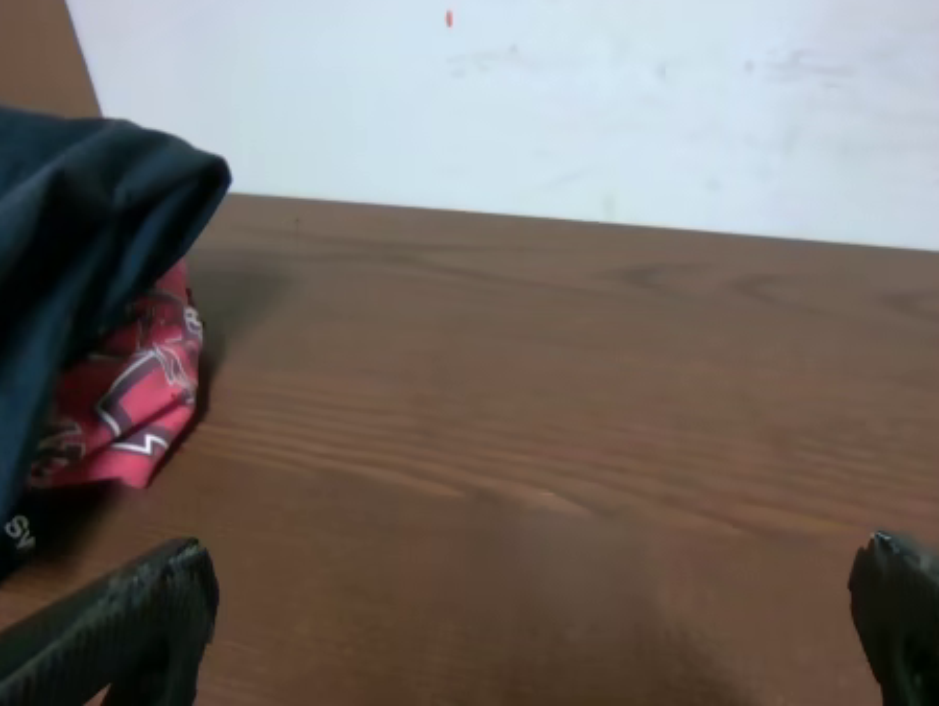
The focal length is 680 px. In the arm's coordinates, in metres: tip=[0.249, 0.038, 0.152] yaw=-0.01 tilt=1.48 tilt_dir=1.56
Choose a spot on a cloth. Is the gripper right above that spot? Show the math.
Cloth: at (38, 212)
Spot straight below the gripper: below the picture
Offset right in the picture ≈ -0.208 m
Offset up in the picture ≈ 0.199 m
Picture right, in the arm's axes = (cos(yaw), sin(yaw)) = (cos(-0.01), sin(-0.01)) = (1.000, -0.010)
Picture up, in the arm's axes = (-sin(yaw), cos(yaw)) = (0.010, 1.000)
Move = offset right × picture right + offset up × picture up = -0.208 × (1.000, -0.010) + 0.199 × (0.010, 1.000) = (-0.206, 0.201) m
Target = tip + move = (0.249, 0.038) + (-0.206, 0.201) = (0.043, 0.239) m
Length of the move = √((-0.206)² + 0.201²) = 0.288 m
Lined up (within 0.02 m)? 0.288 ≥ 0.02, so no
